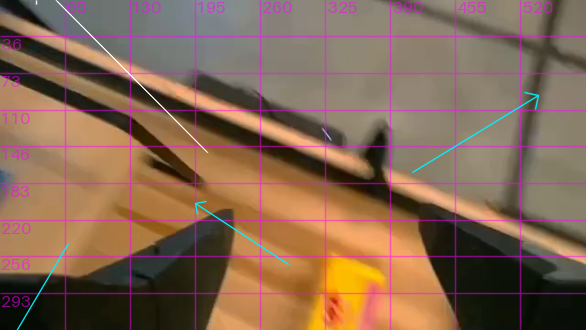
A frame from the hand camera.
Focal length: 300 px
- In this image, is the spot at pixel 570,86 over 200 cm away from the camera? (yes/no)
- No
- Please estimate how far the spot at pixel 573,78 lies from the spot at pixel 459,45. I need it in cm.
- 53 cm
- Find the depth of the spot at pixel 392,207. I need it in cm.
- 37 cm
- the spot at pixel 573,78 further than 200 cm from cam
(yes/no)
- No
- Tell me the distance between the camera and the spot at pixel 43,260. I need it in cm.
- 20 cm
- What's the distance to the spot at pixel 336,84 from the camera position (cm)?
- 133 cm
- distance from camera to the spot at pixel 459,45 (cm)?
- 140 cm
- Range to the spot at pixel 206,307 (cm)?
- 8 cm
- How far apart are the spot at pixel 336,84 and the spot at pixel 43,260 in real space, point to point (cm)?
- 126 cm
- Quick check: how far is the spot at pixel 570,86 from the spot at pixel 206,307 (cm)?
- 183 cm
